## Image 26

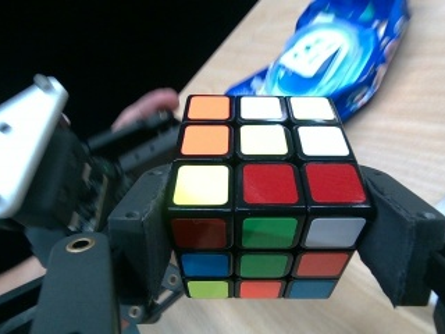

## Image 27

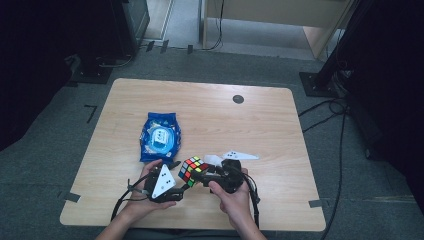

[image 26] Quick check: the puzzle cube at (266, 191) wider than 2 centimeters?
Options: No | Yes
Yes
